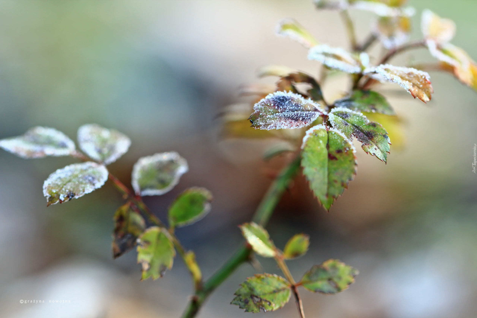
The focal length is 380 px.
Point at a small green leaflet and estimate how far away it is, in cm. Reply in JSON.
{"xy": [327, 162], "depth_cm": 11.4}
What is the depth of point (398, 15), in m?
0.166
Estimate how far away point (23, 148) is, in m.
0.143
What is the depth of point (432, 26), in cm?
16.5
